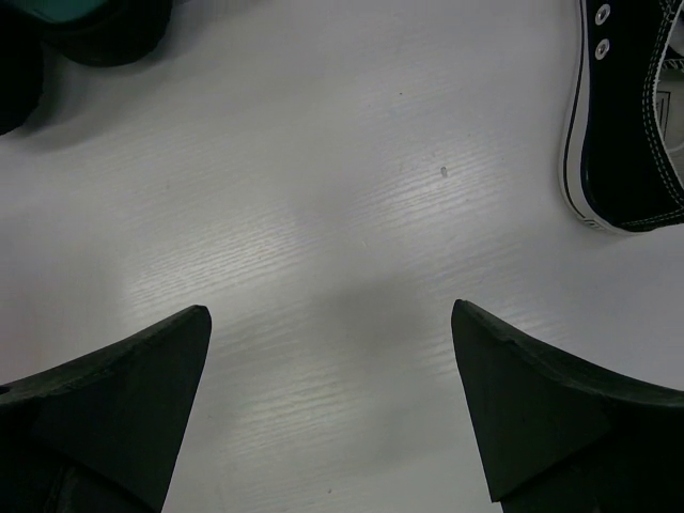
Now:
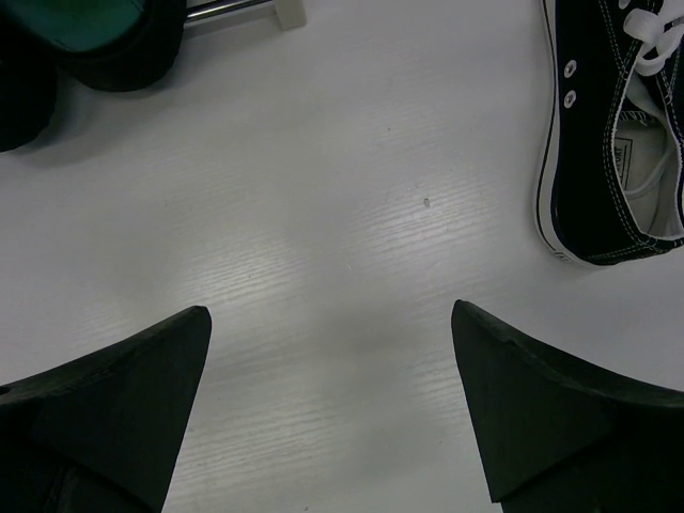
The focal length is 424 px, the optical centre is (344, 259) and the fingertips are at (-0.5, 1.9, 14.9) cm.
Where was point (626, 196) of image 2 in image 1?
[669, 154]
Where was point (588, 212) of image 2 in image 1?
[624, 174]
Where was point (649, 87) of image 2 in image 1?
out of view
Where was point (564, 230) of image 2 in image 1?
[596, 195]
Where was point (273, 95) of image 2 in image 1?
[274, 63]
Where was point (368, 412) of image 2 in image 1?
[387, 393]
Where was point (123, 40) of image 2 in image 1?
[108, 6]
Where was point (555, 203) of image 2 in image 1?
[585, 166]
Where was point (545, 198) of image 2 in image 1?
[574, 161]
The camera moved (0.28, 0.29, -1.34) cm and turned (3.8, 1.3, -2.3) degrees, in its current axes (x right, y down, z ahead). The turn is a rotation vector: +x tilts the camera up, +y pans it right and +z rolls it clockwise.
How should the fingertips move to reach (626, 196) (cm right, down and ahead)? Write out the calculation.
Same point in image 1: (669, 154)
Lens distortion: small, but the shift is too small to rely on once the turn is undone
Estimated depth ≈ 22.0 cm
Right of the camera ≈ 14.8 cm
Down from the camera ≈ -3.3 cm
From the fingertips = (right, down, depth) - fingertips = (14.8, -3.3, 22.0) - (-0.5, 1.9, 14.9) = (15.3, -5.2, 7.1) cm
Would closing now pinch that exact spot? no
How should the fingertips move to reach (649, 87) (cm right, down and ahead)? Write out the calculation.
Same point in image 1: out of view, so can't triangulate
Estimated depth ≈ 20.6 cm
Right of the camera ≈ 15.1 cm
Down from the camera ≈ -8.5 cm
From the fingertips = (right, down, depth) - fingertips = (15.1, -8.5, 20.6) - (-0.5, 1.9, 14.9) = (15.6, -10.4, 5.7) cm
Would closing now pinch that exact spot? no
